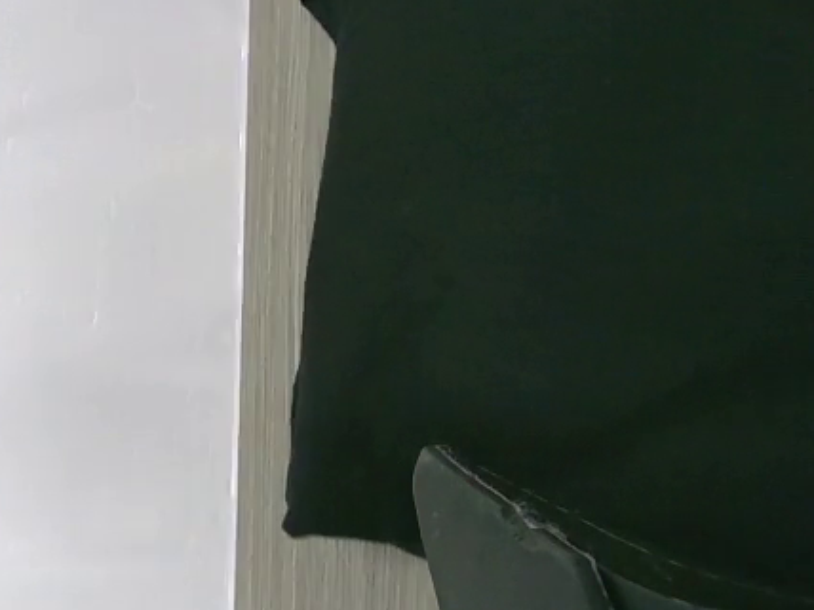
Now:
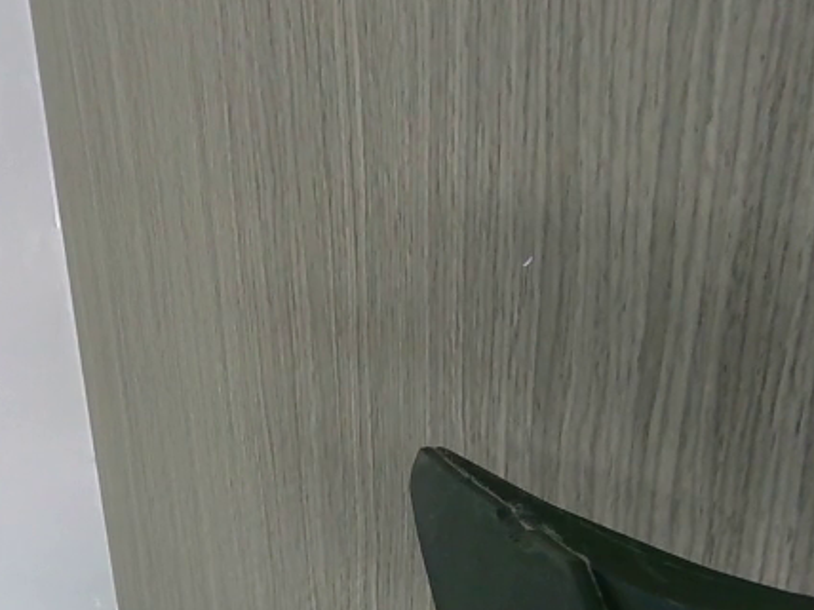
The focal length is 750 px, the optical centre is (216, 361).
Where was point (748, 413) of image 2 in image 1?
out of view
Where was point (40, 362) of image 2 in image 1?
out of view
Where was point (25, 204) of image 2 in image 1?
[202, 469]
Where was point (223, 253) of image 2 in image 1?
hidden
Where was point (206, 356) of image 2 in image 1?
out of view
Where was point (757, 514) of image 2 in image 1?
out of view
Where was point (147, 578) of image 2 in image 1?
out of view
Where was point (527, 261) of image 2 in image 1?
out of view
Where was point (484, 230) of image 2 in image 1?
out of view
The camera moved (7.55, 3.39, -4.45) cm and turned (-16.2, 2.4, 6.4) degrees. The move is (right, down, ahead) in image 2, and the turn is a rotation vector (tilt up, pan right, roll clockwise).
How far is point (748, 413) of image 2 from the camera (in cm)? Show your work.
Match in image 1: out of view, so can't triangulate
Depth ≈ 15.0 cm
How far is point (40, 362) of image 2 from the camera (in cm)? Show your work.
Match in image 1: out of view, so can't triangulate
Depth ≈ 39.8 cm
